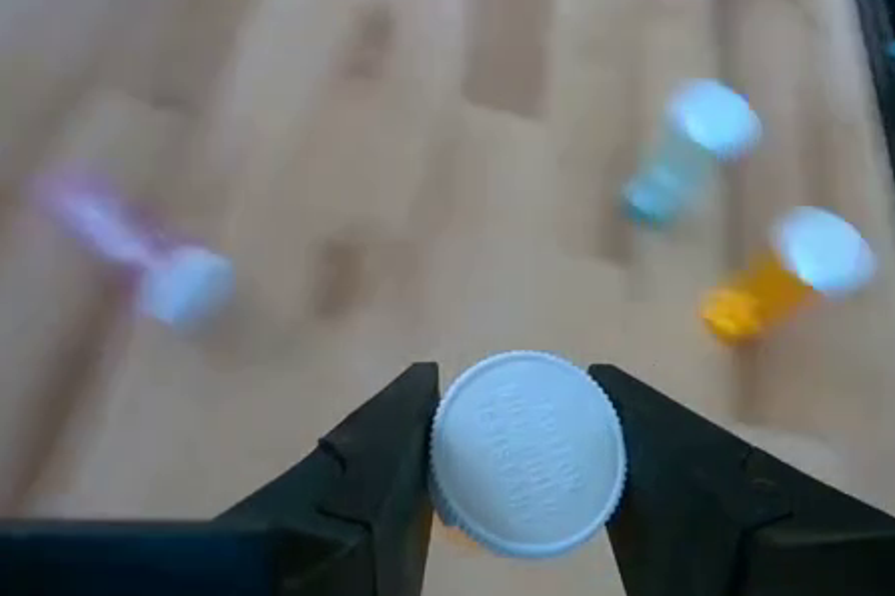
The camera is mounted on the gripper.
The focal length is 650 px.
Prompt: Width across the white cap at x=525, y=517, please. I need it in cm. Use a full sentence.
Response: To fit around the white cap at x=525, y=517, the fingers should spread 2.5 centimeters.

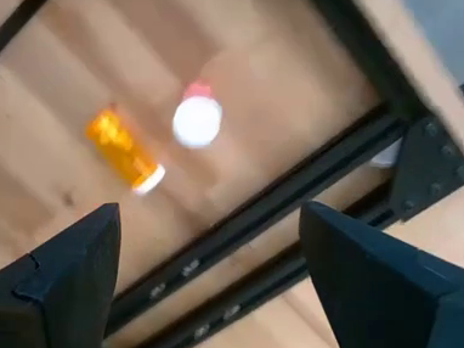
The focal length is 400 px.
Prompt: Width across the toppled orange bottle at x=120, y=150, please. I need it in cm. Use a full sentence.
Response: To fit around the toppled orange bottle at x=120, y=150, the fingers should spread 3.0 centimeters.

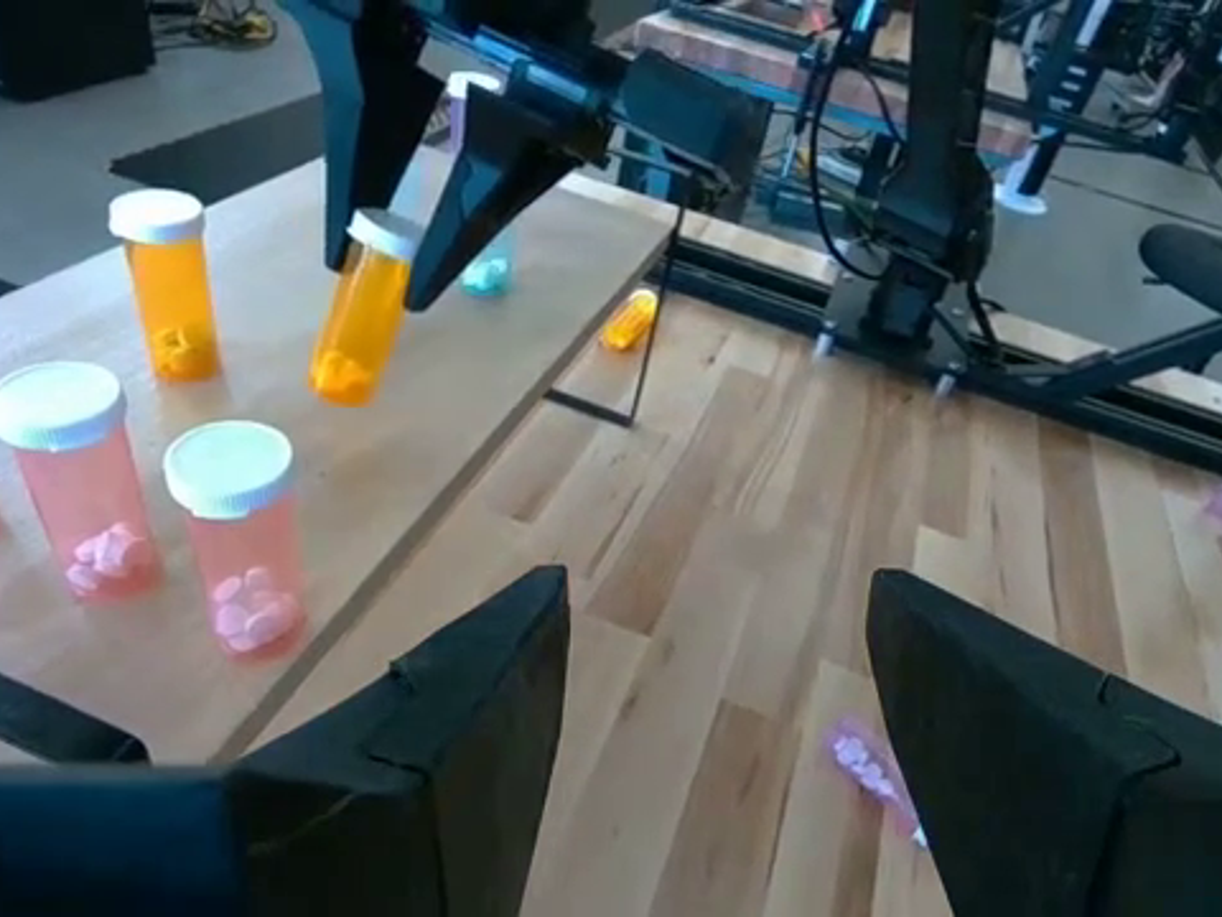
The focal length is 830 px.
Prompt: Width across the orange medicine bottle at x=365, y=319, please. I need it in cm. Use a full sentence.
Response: To fit around the orange medicine bottle at x=365, y=319, the fingers should spread 2.2 centimeters.

